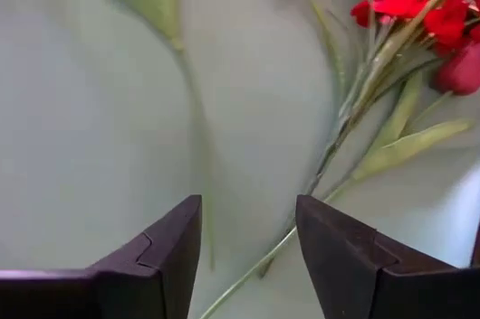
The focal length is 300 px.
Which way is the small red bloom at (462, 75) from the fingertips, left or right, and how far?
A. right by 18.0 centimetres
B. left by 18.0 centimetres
A. right by 18.0 centimetres
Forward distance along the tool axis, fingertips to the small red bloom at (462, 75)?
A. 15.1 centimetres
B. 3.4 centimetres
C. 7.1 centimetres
A. 15.1 centimetres
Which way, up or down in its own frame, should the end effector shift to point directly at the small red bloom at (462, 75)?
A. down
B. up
B. up
